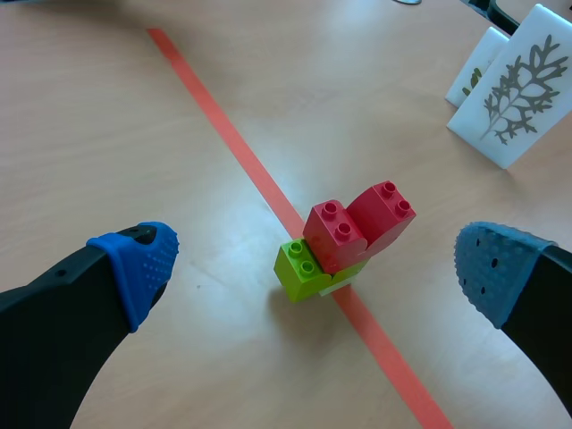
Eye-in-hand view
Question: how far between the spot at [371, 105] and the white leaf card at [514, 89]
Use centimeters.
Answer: 15.0 centimeters

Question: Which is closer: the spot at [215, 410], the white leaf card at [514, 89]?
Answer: the spot at [215, 410]

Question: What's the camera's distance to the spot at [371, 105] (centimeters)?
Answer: 43.0 centimeters

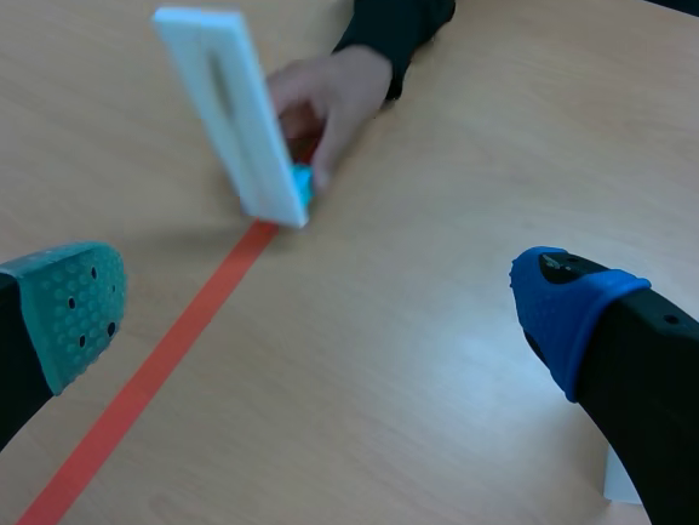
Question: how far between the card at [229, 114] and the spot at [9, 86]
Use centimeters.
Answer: 29.6 centimeters

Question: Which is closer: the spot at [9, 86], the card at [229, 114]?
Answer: the card at [229, 114]

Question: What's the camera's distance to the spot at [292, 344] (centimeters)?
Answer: 32.8 centimeters

